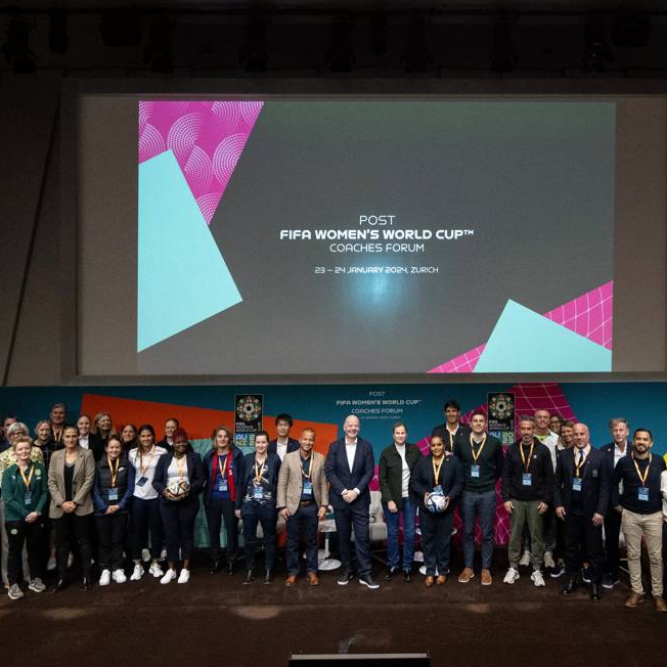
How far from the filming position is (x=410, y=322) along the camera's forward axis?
5682 mm

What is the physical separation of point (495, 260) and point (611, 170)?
51.0 inches

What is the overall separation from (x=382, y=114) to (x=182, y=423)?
3.56m

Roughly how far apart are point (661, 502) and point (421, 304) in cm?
250

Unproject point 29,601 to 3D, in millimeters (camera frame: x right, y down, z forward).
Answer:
(-2495, 2193, 5082)

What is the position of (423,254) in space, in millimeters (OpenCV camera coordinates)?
(801, -709, 5668)

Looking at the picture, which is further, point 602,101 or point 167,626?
point 602,101

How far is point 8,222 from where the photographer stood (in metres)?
6.56

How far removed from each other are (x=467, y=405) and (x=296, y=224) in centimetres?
253

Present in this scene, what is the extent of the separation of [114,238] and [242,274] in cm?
118

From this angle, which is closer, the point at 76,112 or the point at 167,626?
the point at 167,626

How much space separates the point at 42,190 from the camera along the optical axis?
6.58 meters

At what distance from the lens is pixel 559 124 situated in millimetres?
5697

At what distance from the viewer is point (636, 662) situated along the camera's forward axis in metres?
4.11

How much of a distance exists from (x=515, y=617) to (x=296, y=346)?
2.82 meters

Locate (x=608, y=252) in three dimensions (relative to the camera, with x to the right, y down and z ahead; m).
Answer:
(2.46, -0.73, 5.69)

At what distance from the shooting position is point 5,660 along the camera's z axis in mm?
4145

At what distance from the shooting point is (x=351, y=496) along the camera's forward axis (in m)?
5.42

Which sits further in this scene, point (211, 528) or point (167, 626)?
point (211, 528)

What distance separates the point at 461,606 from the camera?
497 cm

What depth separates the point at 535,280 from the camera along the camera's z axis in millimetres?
5690
